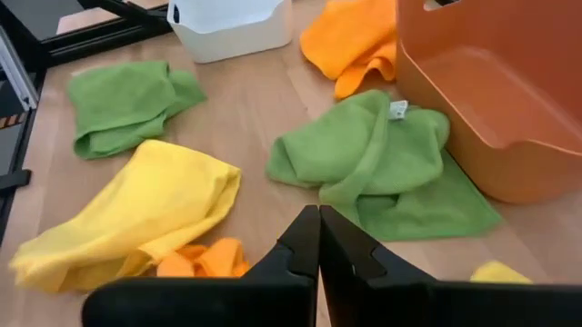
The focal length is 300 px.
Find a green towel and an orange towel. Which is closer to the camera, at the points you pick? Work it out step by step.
Green towel: at (393, 181), depth: about 28.8 cm
Orange towel: at (196, 262), depth: about 26.1 cm
Comparison: 26.1 < 28.8
Answer: orange towel
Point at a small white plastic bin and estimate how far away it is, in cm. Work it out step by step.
Position in the image: (225, 28)
Opposite edges: (175, 31), (291, 31)
Apparent span = 291 - 175 = 116 px
Physical span: about 17.8 cm
Distance = focal length * physical span / apparent span = 300 * 17.8 / 116 = 46.0 cm
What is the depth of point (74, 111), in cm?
47.9
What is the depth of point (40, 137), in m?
0.455
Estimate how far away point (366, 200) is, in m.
0.309
